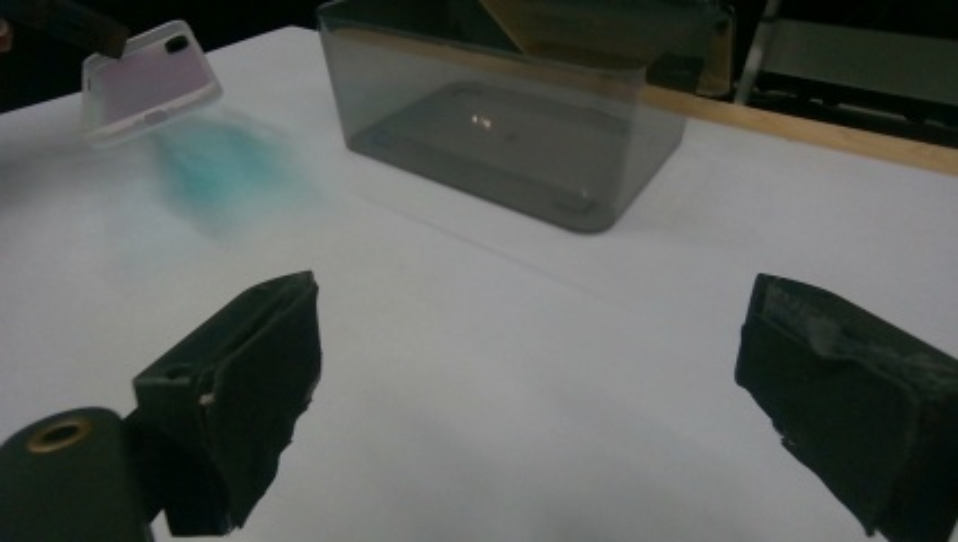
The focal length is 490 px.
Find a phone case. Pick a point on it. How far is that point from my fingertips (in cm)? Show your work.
Where the fingertips would meet: pixel (516, 308), depth: about 11.2 cm
Phone case: pixel (150, 84), depth: about 29.4 cm
Forward = object depth - fingertip depth = 29.4 - 11.2 = 18.2 cm
Right of the fingertips: about -20.7 cm
Down from the fingertips: about -12.2 cm
Total distance = sqrt(forward^2 + right^2 + down^2) = sqrt(18.2^2 + (-20.7)^2 + (-12.2)^2) = 30.1 cm
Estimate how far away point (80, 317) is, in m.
0.255
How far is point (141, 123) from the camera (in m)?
0.255
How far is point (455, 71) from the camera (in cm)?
27.7
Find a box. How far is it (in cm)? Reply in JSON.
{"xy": [523, 127], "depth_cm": 27.4}
